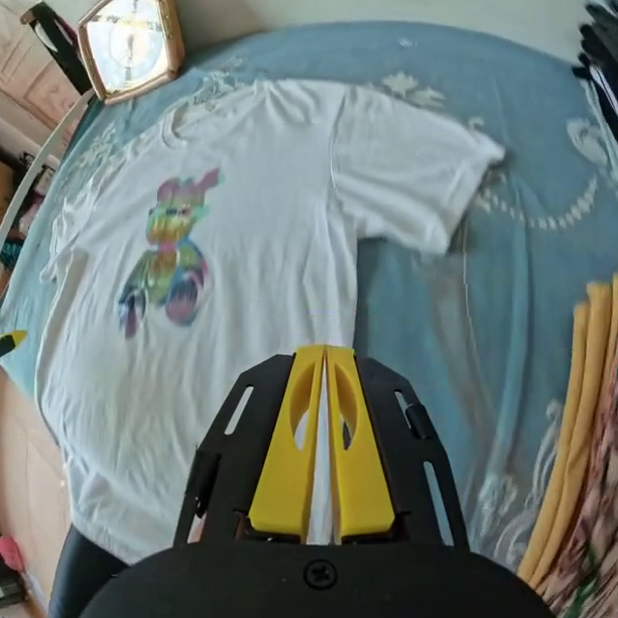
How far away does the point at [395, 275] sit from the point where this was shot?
The camera sees the point at [395, 275] at a depth of 30.4 centimetres.

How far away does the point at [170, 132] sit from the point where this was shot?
The camera sees the point at [170, 132] at a depth of 52.2 centimetres.

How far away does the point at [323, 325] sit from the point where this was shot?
The camera sees the point at [323, 325] at a depth of 30.4 centimetres.

